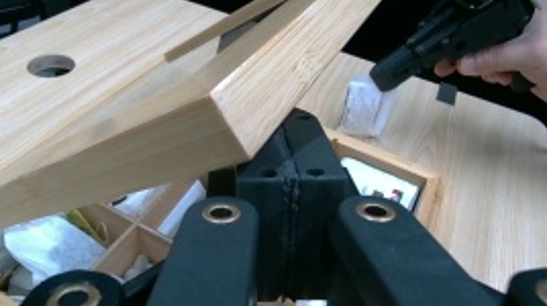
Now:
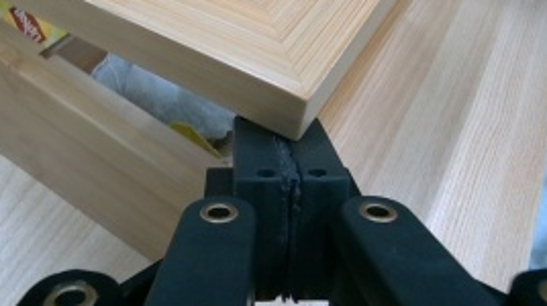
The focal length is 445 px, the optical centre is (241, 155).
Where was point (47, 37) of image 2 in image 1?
out of view
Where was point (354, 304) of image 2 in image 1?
on the gripper
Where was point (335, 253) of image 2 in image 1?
on the gripper
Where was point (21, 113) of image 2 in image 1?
out of view
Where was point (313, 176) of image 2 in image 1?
on the gripper
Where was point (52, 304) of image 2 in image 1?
on the gripper
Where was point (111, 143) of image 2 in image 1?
out of view
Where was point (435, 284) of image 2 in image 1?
on the gripper
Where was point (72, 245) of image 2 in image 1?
out of view
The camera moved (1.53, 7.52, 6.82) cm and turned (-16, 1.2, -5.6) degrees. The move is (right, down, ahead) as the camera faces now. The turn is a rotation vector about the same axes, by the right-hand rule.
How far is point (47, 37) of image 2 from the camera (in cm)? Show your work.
In image 1: out of view, so can't triangulate
Depth by eye ≈ 15.6 cm
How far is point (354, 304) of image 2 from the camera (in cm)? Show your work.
In image 1: it moves with the camera, so can't triangulate
Depth by eye ≈ 7.9 cm
